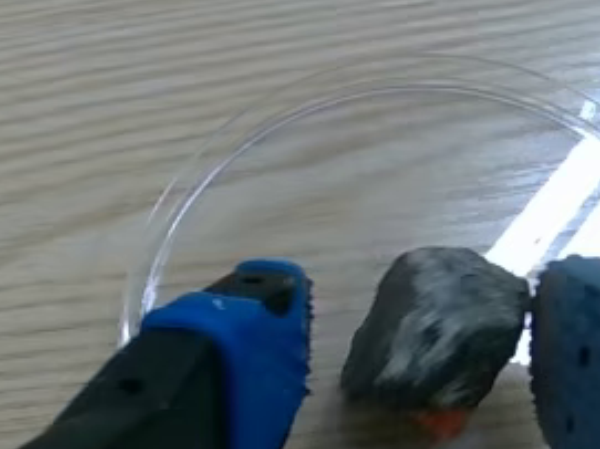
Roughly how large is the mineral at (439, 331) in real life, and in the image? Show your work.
Actual size ~ 2.6 cm
Edge pixels: (401, 412), (477, 254)
Size in pixels = sqrt((477 - 401)**2 + (412 - 254)**2) = 175 px
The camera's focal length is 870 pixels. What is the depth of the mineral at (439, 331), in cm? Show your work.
Depth = focal length * actual size / size in pixels = 870 * 2.6 / 175 = 12.9 cm
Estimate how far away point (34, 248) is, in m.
0.136
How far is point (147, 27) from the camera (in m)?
0.151
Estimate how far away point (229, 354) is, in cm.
11.3
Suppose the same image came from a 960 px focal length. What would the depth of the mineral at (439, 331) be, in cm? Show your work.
Depth = focal length * actual size / size in pixels = 960 * 2.6 / 175 = 14.3 cm
